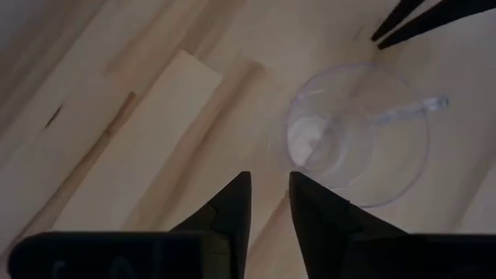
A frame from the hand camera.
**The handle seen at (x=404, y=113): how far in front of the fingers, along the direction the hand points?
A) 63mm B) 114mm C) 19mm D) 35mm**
B

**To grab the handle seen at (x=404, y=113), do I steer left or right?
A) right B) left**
A

